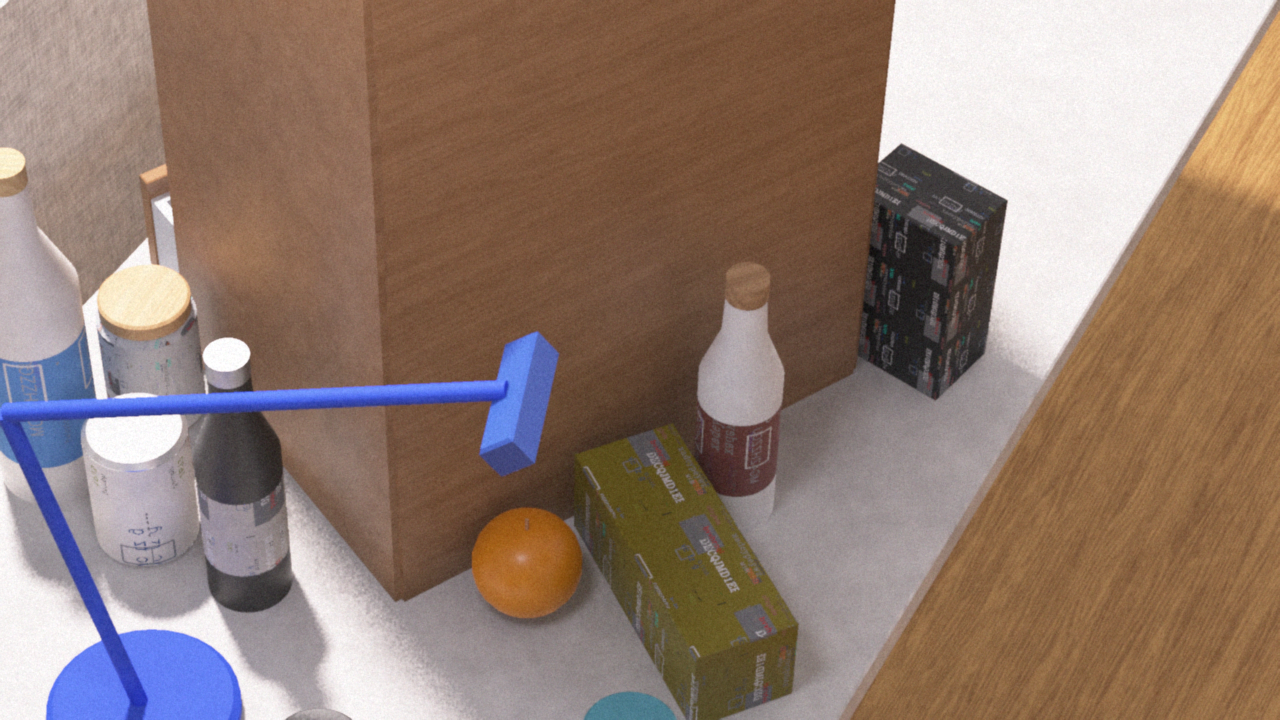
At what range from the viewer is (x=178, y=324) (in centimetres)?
218.0

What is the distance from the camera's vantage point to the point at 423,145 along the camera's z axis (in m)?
1.86

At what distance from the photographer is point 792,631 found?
2046 millimetres

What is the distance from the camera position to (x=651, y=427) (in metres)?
2.20

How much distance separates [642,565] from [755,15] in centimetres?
38.6

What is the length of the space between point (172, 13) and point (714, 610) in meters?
0.54

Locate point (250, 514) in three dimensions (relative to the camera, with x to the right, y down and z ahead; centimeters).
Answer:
(-26.5, 10.5, 206.3)

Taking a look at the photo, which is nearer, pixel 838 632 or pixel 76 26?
pixel 838 632

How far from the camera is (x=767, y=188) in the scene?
2.10 meters

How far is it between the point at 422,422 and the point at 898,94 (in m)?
0.68

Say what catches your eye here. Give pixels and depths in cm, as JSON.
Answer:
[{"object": "bottle", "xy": [741, 401], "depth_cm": 209.9}]

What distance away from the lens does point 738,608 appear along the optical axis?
2050 mm

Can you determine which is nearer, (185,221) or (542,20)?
(542,20)

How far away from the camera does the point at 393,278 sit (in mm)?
1919

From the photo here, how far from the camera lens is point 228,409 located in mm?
1825

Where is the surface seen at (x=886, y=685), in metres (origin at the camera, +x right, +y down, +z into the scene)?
(0.235, 0.311, 2.890)

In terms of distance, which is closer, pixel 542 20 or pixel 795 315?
pixel 542 20

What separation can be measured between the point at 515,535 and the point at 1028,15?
0.79 meters
